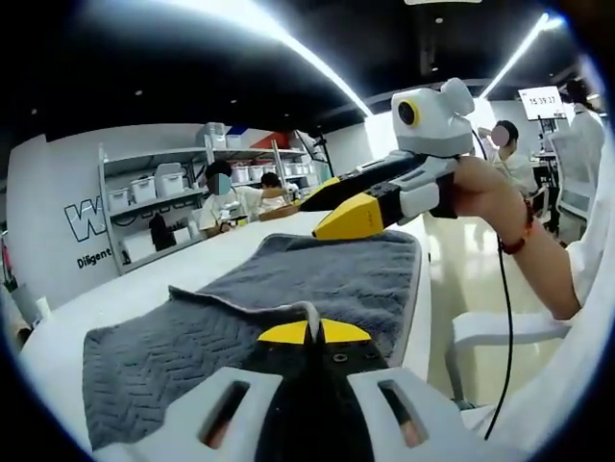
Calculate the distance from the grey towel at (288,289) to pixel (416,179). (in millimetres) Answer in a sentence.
Between the grey towel at (288,289) and pixel (416,179), the distance is 198 mm.

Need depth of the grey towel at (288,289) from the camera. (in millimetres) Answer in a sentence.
The camera sees the grey towel at (288,289) at a depth of 254 mm.

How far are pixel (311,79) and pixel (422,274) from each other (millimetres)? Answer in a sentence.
distance from pixel (311,79) to pixel (422,274) is roughly 3701 mm

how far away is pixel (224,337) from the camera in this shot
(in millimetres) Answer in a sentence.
From the lens, pixel (224,337) is about 163 mm away.

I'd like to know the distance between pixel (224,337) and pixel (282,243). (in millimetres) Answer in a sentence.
Between pixel (224,337) and pixel (282,243), the distance is 289 mm.

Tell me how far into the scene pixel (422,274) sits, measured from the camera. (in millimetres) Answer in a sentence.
The range from the camera to pixel (422,274) is 207 mm.

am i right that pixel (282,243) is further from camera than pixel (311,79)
no

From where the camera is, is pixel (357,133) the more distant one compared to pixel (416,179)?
yes

